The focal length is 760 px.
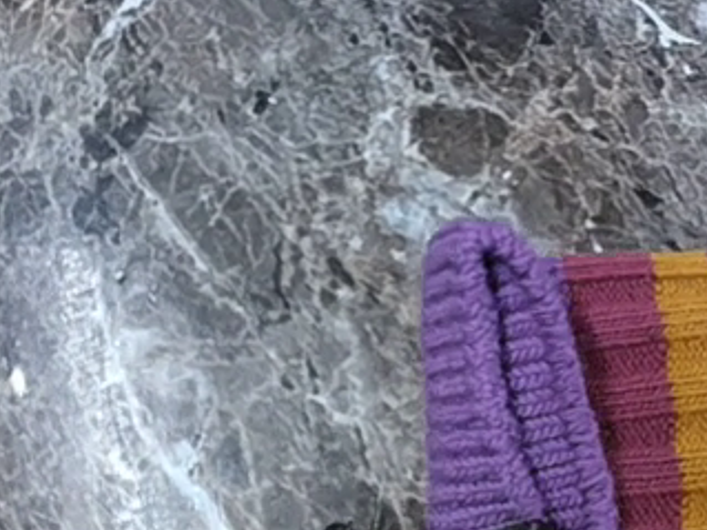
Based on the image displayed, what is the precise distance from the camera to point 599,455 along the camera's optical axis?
0.097 m

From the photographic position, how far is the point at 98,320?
0.411 feet

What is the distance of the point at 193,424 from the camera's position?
0.117 meters

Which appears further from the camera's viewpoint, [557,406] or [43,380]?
[43,380]

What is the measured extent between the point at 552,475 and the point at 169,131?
0.300 feet

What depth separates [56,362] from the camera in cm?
12.3

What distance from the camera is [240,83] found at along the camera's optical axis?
0.468ft

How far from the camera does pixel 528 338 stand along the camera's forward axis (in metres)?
0.105

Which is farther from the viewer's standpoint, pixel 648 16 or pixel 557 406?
pixel 648 16

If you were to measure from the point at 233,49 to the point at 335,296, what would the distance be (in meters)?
0.057

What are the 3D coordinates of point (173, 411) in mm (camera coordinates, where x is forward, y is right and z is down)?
(118, -29, 23)

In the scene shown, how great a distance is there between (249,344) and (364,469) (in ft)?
0.089

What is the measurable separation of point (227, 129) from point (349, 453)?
2.49 inches

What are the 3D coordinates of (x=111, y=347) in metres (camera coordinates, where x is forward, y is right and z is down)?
(0.123, -0.040, 0.014)

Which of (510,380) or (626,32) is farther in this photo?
(626,32)

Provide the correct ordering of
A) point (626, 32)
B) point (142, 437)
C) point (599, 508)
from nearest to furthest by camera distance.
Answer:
1. point (599, 508)
2. point (142, 437)
3. point (626, 32)

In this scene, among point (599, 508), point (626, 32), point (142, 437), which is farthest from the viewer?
point (626, 32)

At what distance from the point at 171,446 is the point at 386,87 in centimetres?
7.5

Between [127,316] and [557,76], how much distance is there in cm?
9.0

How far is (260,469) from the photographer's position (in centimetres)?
11.3

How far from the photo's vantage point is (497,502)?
96 millimetres

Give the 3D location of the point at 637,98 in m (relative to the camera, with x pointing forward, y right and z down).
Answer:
(0.133, 0.053, -0.031)

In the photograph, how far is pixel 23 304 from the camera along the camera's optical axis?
0.128 m
